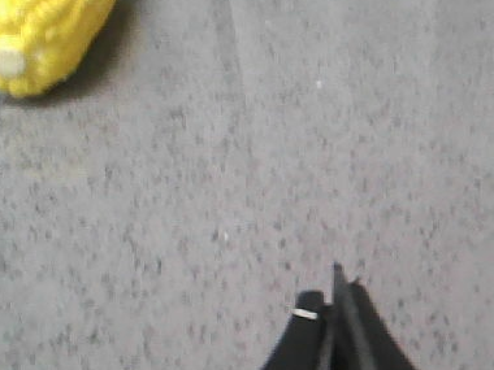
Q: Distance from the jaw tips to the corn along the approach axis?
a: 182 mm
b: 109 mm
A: a
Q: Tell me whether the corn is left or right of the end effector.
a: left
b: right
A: a
